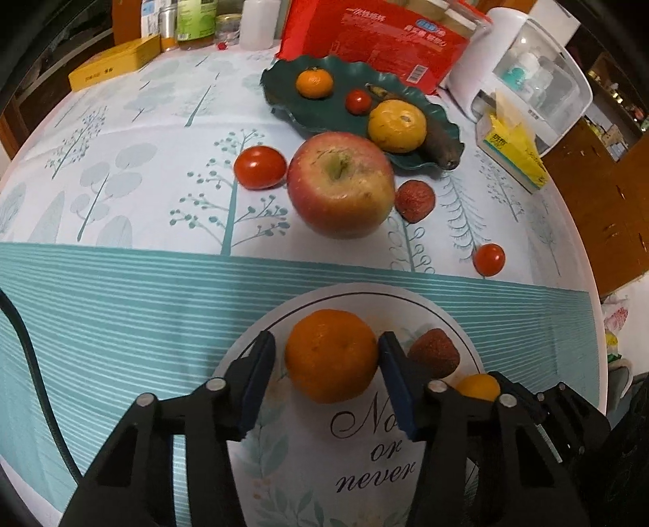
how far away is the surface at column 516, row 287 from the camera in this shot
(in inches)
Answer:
8.0 in
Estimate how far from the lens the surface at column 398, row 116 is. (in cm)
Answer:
17.5 cm
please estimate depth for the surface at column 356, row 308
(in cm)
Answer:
15.3 cm
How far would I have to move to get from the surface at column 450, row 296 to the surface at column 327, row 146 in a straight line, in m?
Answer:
0.139 m
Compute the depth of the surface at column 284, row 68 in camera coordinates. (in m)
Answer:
0.226 m
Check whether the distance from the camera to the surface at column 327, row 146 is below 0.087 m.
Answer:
no
